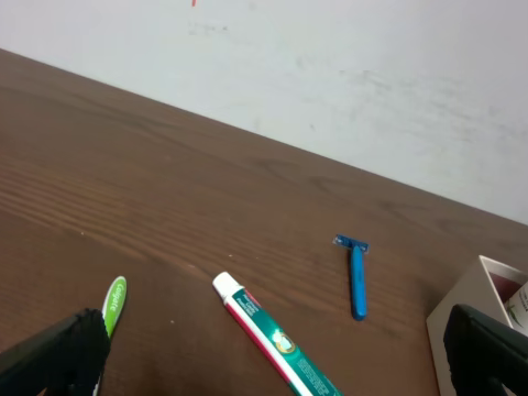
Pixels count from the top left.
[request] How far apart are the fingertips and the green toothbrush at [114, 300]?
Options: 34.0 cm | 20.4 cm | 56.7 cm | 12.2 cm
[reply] 20.4 cm
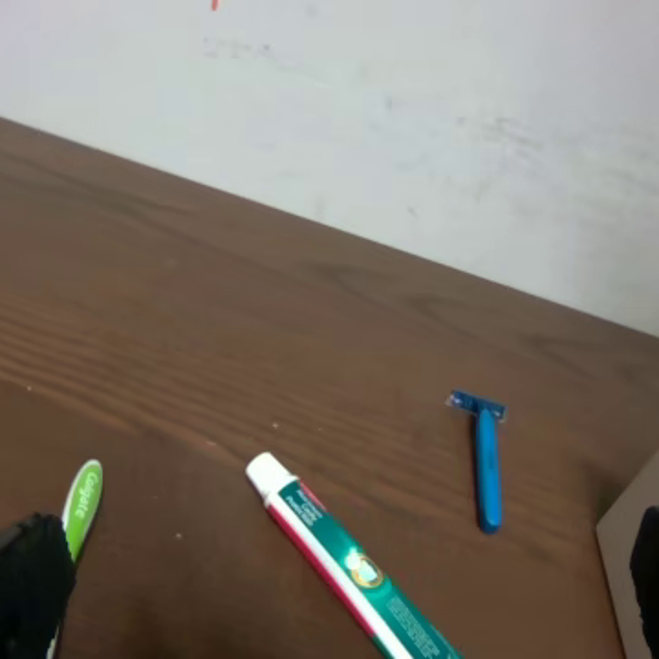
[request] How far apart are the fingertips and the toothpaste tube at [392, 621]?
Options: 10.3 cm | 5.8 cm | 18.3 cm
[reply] 18.3 cm
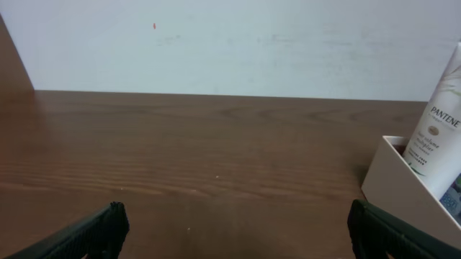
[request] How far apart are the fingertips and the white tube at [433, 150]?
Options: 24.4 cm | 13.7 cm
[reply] 24.4 cm
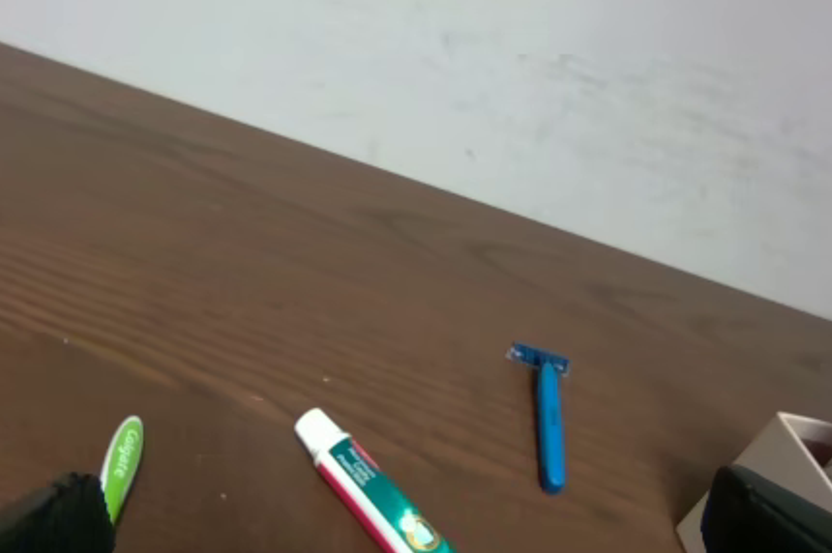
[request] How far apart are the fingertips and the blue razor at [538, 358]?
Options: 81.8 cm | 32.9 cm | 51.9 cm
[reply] 32.9 cm
